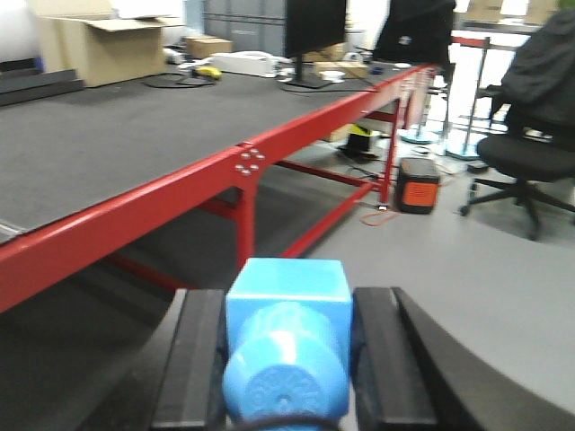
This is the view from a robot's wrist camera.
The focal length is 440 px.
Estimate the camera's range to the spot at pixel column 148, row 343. 9.4 centimeters
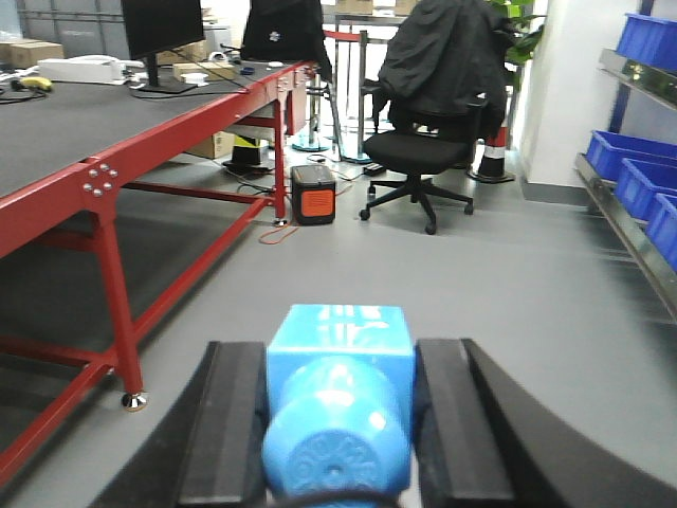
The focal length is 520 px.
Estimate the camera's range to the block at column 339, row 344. 10.0 centimeters
